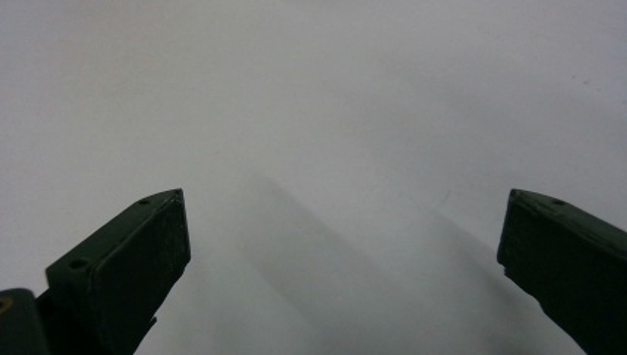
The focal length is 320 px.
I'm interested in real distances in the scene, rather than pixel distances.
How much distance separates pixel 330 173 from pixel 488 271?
2.60 inches

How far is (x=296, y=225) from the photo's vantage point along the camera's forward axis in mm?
122

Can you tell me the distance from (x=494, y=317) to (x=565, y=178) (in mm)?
60

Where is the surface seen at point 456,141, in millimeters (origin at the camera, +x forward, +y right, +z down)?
(130, 59, -15)

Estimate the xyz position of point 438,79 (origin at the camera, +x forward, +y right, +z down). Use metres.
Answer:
(0.145, 0.057, -0.045)

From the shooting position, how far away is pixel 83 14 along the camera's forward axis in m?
0.19

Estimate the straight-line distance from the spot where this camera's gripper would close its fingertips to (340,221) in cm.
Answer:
1.2

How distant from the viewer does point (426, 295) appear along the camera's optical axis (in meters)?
0.11

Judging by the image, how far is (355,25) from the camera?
0.17 metres

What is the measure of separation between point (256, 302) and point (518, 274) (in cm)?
8.1

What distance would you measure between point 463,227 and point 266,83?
0.350 feet

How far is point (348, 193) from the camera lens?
4.95 inches

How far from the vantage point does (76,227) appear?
0.13 m

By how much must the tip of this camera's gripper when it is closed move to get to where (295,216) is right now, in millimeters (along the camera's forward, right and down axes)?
(12, -16, 7)

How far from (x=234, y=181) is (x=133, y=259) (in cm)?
6.9

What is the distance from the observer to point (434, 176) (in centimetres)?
12.5

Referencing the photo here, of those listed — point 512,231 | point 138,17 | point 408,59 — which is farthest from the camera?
point 138,17

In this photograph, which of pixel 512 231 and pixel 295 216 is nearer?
pixel 512 231

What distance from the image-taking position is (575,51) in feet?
0.47

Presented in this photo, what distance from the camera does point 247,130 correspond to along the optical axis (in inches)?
5.65

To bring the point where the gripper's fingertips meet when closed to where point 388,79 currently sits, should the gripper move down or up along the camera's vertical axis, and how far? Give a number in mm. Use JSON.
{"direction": "up", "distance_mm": 54}

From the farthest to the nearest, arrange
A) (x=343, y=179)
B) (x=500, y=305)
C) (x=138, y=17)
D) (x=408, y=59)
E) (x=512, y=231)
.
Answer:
(x=138, y=17) > (x=408, y=59) > (x=343, y=179) > (x=500, y=305) > (x=512, y=231)

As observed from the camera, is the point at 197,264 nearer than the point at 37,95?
Yes

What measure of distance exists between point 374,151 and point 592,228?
7.7 centimetres

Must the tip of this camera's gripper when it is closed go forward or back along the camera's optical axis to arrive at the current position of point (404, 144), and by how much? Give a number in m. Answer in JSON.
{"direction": "forward", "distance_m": 0.020}

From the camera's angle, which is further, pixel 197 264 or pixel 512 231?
pixel 197 264

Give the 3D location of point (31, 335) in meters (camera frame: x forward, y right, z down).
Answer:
(0.048, -0.042, 0.024)
